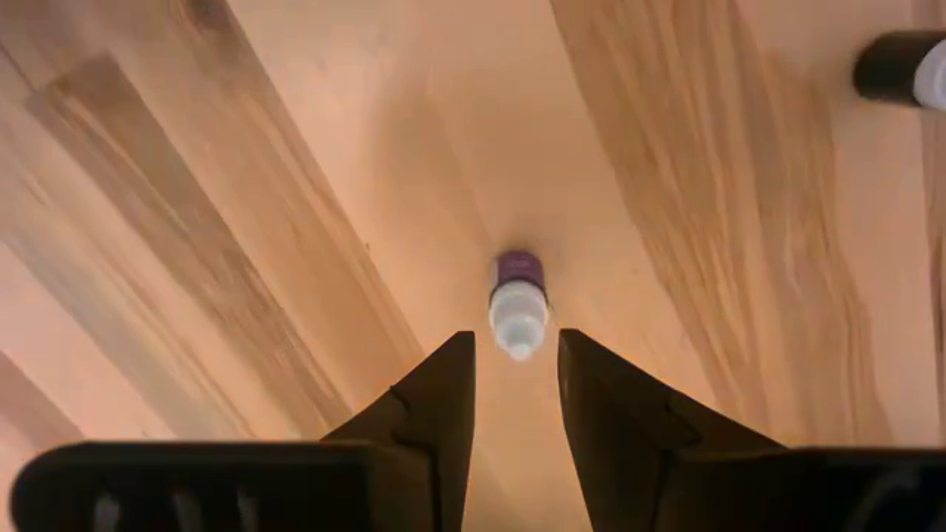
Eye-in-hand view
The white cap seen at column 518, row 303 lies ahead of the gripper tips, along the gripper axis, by 1.3 inches.
